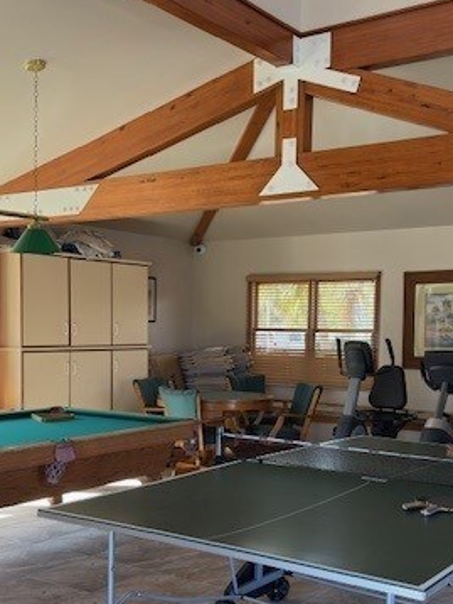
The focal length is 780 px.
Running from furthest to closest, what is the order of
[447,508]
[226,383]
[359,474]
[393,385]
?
[226,383] → [393,385] → [359,474] → [447,508]

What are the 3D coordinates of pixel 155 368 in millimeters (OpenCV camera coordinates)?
(-826, 781, 9043)

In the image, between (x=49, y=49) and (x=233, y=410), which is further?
(x=233, y=410)

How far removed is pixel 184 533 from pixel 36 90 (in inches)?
170

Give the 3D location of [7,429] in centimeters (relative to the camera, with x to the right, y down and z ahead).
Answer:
(-143, 83, 501)

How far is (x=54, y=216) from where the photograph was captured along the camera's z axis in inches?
268

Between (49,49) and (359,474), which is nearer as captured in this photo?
(359,474)

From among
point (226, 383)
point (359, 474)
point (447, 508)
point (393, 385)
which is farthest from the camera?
point (226, 383)

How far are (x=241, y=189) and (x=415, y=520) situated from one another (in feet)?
11.4

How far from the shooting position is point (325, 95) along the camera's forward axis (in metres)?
5.53

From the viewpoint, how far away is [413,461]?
3935mm

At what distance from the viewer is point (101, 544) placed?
5.01 meters

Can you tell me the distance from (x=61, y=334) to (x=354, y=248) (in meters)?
3.32

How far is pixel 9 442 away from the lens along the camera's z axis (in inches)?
174

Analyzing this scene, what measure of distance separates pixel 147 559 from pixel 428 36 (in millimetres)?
3730

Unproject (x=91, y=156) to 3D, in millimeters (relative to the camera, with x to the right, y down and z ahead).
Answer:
(-1140, -1222, 6705)

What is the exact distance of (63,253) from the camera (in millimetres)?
7521

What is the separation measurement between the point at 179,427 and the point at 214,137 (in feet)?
11.1

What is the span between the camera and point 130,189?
6.39 m

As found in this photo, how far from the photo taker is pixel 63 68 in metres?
5.66

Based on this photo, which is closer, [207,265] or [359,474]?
[359,474]

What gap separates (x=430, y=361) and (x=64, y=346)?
3.43m

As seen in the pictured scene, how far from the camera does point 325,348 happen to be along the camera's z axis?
8783 millimetres
